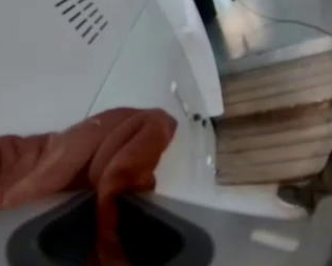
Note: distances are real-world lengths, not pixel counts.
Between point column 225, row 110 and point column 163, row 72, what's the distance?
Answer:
about 74.4 centimeters
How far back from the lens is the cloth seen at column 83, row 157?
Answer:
about 10.5 centimeters
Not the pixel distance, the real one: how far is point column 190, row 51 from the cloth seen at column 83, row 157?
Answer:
about 59.4 centimeters
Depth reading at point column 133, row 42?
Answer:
about 23.5 centimeters
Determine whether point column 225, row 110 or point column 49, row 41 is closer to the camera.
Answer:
point column 49, row 41
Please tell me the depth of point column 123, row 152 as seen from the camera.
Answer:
about 10.3 centimeters
